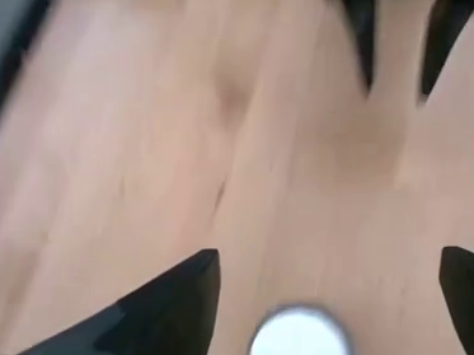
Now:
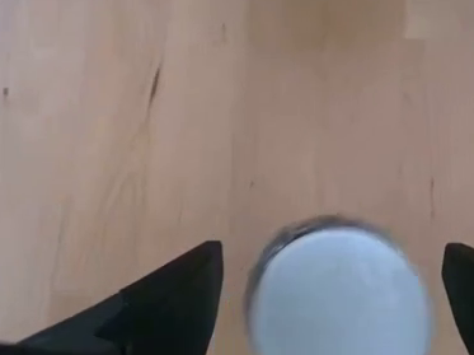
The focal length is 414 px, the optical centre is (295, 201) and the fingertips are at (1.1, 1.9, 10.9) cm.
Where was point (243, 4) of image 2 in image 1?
[289, 146]
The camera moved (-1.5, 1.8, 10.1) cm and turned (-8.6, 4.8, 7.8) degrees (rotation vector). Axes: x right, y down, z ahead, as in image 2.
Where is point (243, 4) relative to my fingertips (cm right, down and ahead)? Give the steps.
In image 1: (289, 146)
Lens distortion: small
With the camera's turn undone = (289, 146) rotated by (8.6, -4.8, -7.8) degrees = (241, 84)
Shift in y = 84 - 4 = 80 px
Pixels from centre = 84 - 201 = -117 px
Depth = (focal length * move down - pixels from centre * move ahead) / shift = (414 * 1.8 - (-117) * 10.1) / 80 = (745.2 - (-1181.7)) / 80 = 1926.9 / 80 = 24.1 cm
Right of the camera = (x - centre x) * depth / focal length = (243 - 295) * 24.1 / 414 = -3.0 cm
Down from the camera = (y - centre y) * depth / focal length = (4 - 201) * 24.1 / 414 = -11.5 cm
From the fingertips = (right, down, depth) - fingertips = (-3.0, -11.5, 24.1) - (1.1, 1.9, 10.9) = (-4.1, -13.4, 13.2) cm
Between the fingers? no
